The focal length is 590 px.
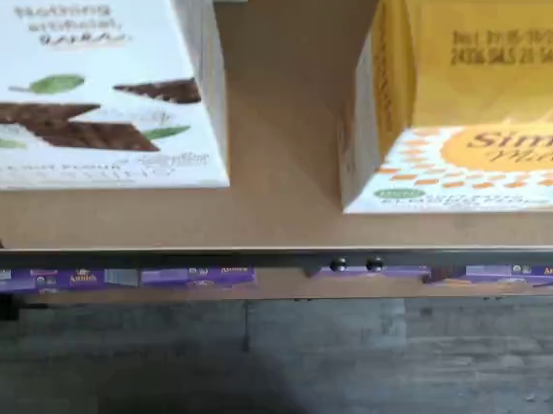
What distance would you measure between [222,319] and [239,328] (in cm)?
3.3

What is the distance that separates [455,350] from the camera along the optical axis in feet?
3.229

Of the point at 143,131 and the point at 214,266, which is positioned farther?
the point at 214,266

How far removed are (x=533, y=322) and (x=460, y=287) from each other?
0.565 feet

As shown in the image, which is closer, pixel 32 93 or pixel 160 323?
pixel 32 93

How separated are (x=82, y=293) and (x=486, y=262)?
2.436ft

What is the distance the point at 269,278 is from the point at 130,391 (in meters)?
0.301

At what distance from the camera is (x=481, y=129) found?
0.151 m

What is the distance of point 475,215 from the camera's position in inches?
10.96

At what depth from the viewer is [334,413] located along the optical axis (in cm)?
96.6

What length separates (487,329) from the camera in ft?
3.249

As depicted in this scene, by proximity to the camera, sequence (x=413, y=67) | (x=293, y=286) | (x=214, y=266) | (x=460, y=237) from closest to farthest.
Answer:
(x=413, y=67), (x=460, y=237), (x=214, y=266), (x=293, y=286)

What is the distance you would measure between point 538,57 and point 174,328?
35.88 inches

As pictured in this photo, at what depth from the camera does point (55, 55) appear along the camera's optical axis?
137mm

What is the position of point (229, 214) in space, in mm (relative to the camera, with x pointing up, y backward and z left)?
(-4, -278, 22)

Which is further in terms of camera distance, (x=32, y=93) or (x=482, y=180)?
(x=482, y=180)

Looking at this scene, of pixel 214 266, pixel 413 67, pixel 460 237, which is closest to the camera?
pixel 413 67

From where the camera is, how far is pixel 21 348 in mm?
986

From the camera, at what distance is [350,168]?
24.4 cm

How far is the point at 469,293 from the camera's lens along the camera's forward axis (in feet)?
3.124

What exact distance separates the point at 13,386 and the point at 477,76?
1012 mm

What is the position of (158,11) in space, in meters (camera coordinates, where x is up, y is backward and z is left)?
(0.040, -0.122, 0.024)

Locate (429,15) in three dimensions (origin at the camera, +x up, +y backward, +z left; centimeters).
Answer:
(4.9, -15.1, -3.9)
